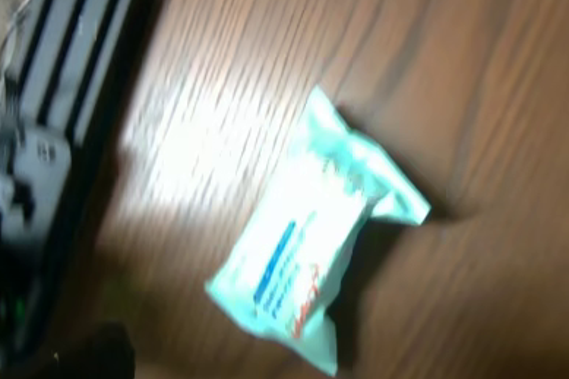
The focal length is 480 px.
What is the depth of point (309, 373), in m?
0.27
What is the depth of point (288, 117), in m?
0.27
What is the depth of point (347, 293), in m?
0.26
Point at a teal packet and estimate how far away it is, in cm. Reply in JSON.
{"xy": [310, 233], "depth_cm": 22.2}
